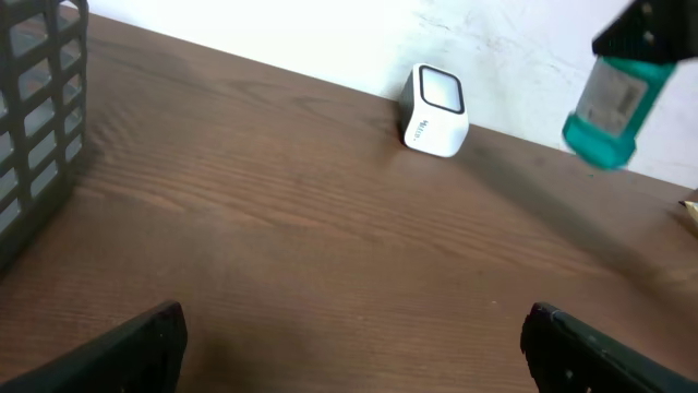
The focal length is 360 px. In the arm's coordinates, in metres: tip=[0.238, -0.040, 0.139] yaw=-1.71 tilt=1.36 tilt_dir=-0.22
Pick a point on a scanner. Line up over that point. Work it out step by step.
Scanner: pixel (434, 109)
Where the gripper would land: below the image
Error right in the image ≈ 0.149 m
Error up in the image ≈ 0.398 m
Image right, in the arm's axes = (cos(yaw), sin(yaw)) = (cos(-1.71), sin(-1.71)) = (-0.139, -0.990)
Image up, in the arm's axes = (-sin(yaw), cos(yaw)) = (0.990, -0.139)
Move = error right × image right + error up × image up = 0.149 × (-0.139, -0.990) + 0.398 × (0.990, -0.139) = (0.373, -0.203) m
Goal = tip + move = (0.238, -0.040) + (0.373, -0.203) = (0.611, -0.243) m
Distance to move = √(0.373² + (-0.203)²) = 0.425 m
Lined up already (within 0.02 m)? 0.425 ≥ 0.02, so no
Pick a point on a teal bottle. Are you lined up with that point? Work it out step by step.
Teal bottle: pixel (613, 104)
Where the gripper would land: below the image
Error right in the image ≈ 0.247 m
Error up in the image ≈ 0.256 m
Image right, in the arm's axes = (cos(yaw), sin(yaw)) = (cos(-1.71), sin(-1.71)) = (-0.139, -0.990)
Image up, in the arm's axes = (-sin(yaw), cos(yaw)) = (0.990, -0.139)
Move = error right × image right + error up × image up = 0.247 × (-0.139, -0.990) + 0.256 × (0.990, -0.139) = (0.219, -0.280) m
Goal = tip + move = (0.238, -0.040) + (0.219, -0.280) = (0.457, -0.320) m
Distance to move = √(0.219² + (-0.280)²) = 0.355 m
Lined up (within 0.02 m)? 0.355 ≥ 0.02, so no
